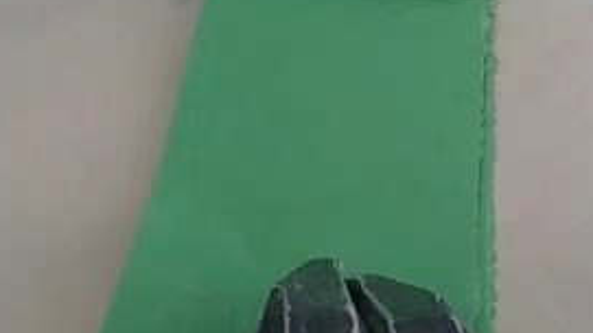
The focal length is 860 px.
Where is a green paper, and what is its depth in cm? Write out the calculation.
Location: (331, 132)
Opposite edges: (173, 123), (492, 225)
Size in pixels = sqrt((492 - 173)**2 + (225 - 123)**2) = 335 px
True size ~ 4.6 cm
Distance = focal length * true size / size in pixels = 860 * 4.6 / 335 = 11.8 cm
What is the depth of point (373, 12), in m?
0.127
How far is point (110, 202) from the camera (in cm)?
11.7
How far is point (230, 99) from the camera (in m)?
0.122
